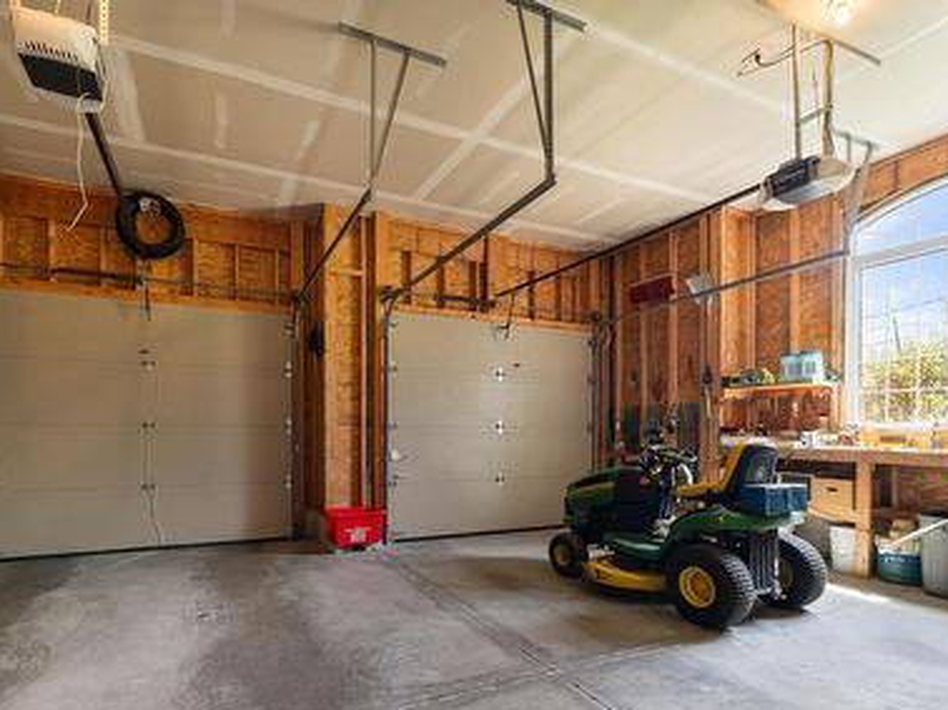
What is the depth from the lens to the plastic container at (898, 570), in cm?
384.3
